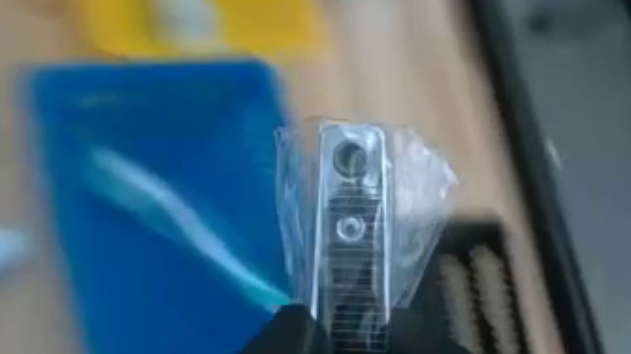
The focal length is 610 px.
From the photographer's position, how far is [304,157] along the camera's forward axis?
106 millimetres

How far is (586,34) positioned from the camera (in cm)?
219.2

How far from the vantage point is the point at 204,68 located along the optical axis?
0.919 ft

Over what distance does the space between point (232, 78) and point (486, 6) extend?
258 mm

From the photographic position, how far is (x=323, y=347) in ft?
0.308

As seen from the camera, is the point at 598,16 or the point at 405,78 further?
the point at 598,16

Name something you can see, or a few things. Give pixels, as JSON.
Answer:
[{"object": "small clear packet", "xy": [351, 241]}]

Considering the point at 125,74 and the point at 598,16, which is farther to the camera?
the point at 598,16

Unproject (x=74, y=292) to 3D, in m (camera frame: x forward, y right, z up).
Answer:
(0.269, -0.109, -0.052)

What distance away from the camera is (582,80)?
6.890ft

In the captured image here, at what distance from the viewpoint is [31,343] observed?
0.835ft

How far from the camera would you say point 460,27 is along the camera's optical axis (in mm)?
472

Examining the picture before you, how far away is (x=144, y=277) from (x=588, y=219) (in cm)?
186.9

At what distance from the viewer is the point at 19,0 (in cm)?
30.1

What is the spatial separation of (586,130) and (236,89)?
1966mm

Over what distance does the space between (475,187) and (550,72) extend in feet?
5.770

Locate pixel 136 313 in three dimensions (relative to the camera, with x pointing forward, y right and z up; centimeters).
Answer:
(27.8, -8.3, -6.4)

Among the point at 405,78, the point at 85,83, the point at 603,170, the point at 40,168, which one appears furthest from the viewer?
the point at 603,170
